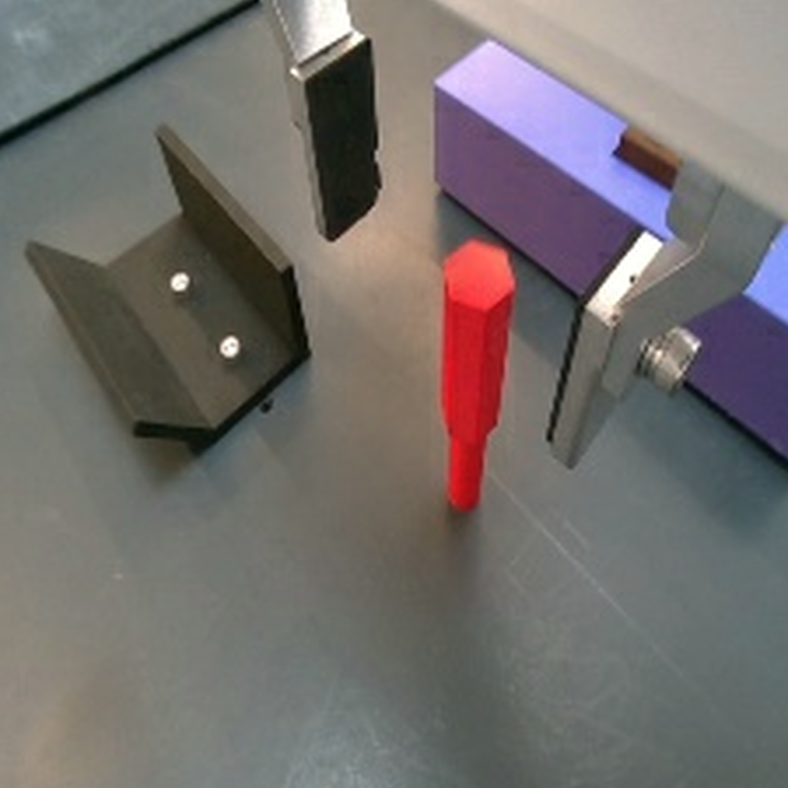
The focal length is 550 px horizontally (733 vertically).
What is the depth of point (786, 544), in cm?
23.2
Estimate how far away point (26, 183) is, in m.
0.355
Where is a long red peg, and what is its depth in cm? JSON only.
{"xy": [478, 281], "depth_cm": 16.5}
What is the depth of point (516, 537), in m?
0.237
